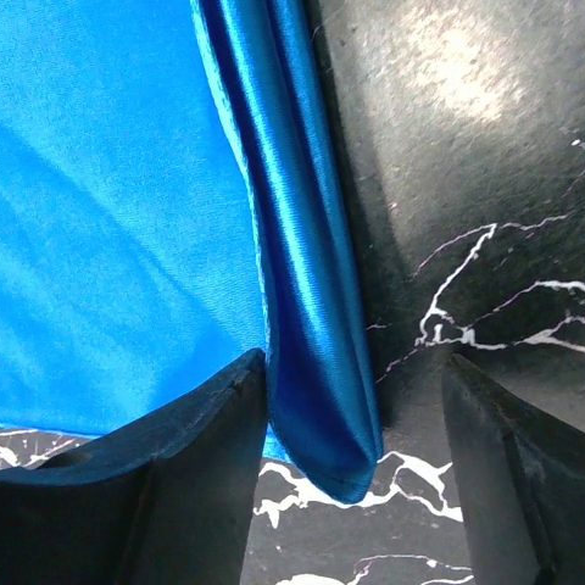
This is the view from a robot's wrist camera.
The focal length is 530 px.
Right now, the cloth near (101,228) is 9.6 cm from the gripper tips.
